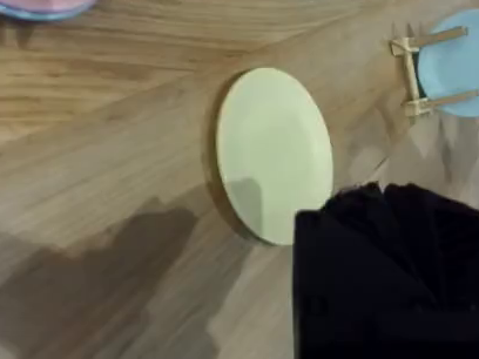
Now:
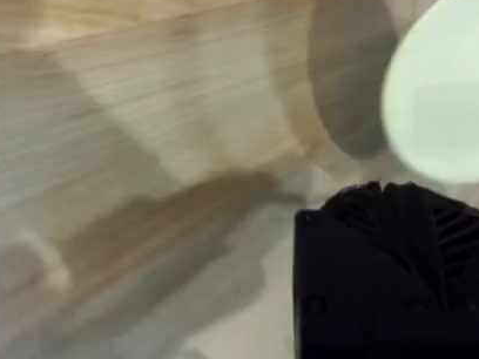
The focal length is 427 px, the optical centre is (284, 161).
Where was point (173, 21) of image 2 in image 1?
[108, 108]
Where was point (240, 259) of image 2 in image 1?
[205, 314]
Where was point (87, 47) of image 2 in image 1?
[33, 143]
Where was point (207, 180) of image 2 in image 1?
[161, 243]
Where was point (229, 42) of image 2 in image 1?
[162, 117]
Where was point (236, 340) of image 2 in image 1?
out of view
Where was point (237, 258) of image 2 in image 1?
[203, 313]
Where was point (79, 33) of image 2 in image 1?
[24, 132]
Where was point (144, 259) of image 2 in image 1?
[113, 330]
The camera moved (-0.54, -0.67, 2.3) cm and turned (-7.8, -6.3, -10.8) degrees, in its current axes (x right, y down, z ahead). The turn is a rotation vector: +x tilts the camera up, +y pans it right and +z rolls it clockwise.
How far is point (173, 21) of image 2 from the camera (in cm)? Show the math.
In image 1: (108, 108)
Lens distortion: small
Corrected for the turn = (108, 108) rotated by (7.8, 6.3, 10.8) degrees = (174, 23)
Shift in y = 23 - 21 = 2 px, too small to triangulate
Depth by eye ~ 17.0 cm
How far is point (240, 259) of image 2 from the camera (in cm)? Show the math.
In image 1: (205, 314)
Lens distortion: small
Corrected for the turn = (205, 314) rotated by (7.8, 6.3, 10.8) degrees = (234, 237)
Shift in y = 237 - 259 = -22 px
Pixels from centre = 237 - 161 = 76 px
Depth = (focal length * move down - pixels from centre * move ahead) / shift = (427 * (-0.67) - 76 * 2.3) / (-22) = (-286.09 - 174.8) / (-22) = -460.89 / (-22) = 20.9 cm
